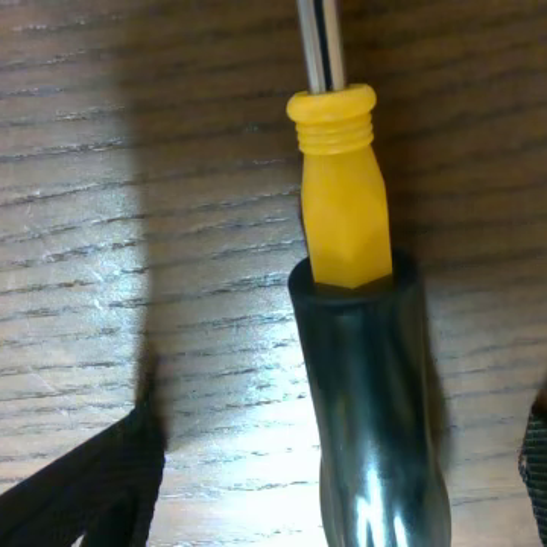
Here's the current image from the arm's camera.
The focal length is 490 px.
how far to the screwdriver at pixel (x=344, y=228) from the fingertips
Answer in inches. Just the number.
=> 2.1
